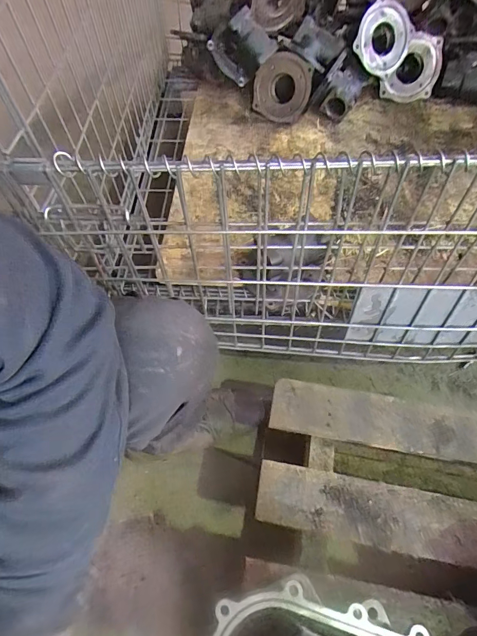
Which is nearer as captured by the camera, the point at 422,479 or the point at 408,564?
the point at 408,564

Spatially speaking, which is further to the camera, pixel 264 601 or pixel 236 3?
pixel 236 3

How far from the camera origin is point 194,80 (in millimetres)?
1181

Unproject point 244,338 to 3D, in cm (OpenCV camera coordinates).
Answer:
(1.1, 3.9, 71.8)

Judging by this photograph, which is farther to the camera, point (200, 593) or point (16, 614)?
point (200, 593)

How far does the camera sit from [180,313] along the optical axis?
34.3cm

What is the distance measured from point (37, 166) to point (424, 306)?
1.870 feet

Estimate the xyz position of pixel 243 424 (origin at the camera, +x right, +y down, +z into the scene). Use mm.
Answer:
(9, 205, 726)

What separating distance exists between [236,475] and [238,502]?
0.046 meters

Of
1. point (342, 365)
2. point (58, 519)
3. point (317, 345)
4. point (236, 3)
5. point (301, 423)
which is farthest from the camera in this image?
point (236, 3)

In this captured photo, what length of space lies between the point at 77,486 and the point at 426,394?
722 millimetres

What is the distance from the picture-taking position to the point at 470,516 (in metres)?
0.561

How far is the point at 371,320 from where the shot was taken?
634 millimetres

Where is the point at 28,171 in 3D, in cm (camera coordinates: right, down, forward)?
(-24.4, -16.9, 43.6)

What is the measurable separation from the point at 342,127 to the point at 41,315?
39.87 inches

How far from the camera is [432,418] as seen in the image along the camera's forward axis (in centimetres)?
63.8

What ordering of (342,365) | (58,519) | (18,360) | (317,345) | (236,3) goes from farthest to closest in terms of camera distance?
1. (236,3)
2. (342,365)
3. (317,345)
4. (58,519)
5. (18,360)

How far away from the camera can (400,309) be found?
603mm

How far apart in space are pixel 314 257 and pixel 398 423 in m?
0.319

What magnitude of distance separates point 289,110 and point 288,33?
180 millimetres

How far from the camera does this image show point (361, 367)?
81.1cm

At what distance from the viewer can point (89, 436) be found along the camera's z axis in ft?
0.890

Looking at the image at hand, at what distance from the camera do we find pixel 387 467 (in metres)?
0.694
